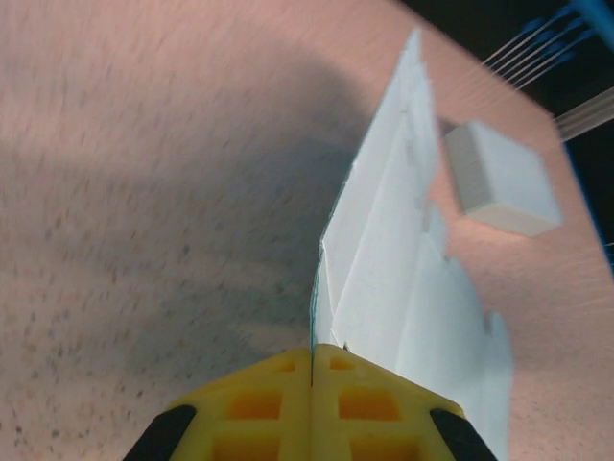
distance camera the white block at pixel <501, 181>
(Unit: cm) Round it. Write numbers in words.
Forty centimetres
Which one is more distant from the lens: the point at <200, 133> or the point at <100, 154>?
The point at <200, 133>
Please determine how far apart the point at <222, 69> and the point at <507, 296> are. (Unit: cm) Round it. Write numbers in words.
Thirty-six centimetres
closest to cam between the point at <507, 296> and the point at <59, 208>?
The point at <59, 208>
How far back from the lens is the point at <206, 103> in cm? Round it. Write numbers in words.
Twenty-six centimetres
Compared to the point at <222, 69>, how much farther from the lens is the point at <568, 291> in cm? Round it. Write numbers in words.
Twenty-one centimetres
